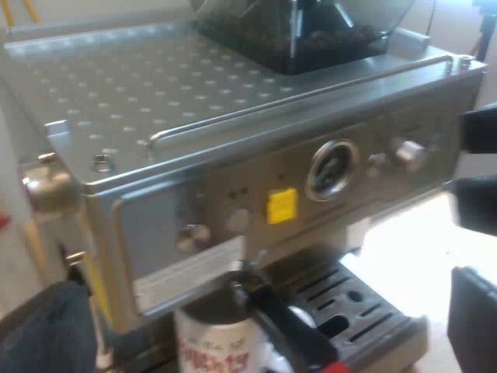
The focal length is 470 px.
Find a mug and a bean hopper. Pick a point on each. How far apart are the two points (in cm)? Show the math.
Mug: pixel (213, 346), depth ≈ 36.9 cm
Bean hopper: pixel (311, 27), depth ≈ 31.2 cm
Difference across the image ≈ 23.8 cm
Depth difference = 36.9 - 31.2 = 5.7 cm
Total distance = √(difference across the image² + depth difference²) = √(23.8² + 5.7²) = 24.5 cm
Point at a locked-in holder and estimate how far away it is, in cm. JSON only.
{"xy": [283, 326], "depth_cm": 30.1}
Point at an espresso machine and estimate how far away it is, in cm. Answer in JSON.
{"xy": [233, 179], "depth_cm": 25.0}
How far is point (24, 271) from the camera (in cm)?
53.5
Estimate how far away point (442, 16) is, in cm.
101.6
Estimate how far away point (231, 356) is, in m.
0.377
